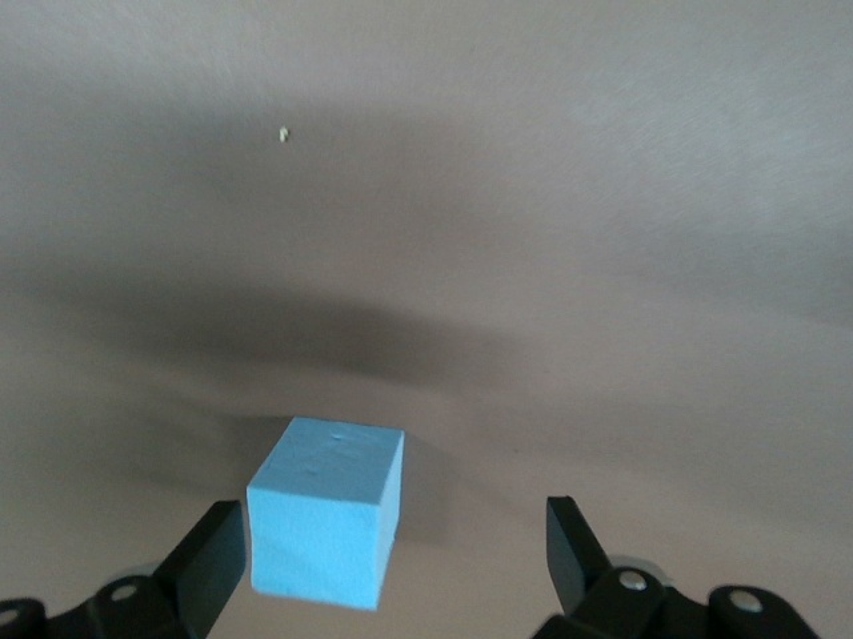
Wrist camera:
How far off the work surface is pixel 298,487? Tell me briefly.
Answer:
Pixel 298,487 is 2.4 inches above the work surface.
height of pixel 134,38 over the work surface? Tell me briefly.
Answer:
Relative to the work surface, the height of pixel 134,38 is 0.0 inches.
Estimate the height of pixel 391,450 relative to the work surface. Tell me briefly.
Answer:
Pixel 391,450 is 0.8 inches above the work surface.
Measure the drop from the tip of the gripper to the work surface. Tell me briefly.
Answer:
The fingertips are 3.9 inches off the work surface.
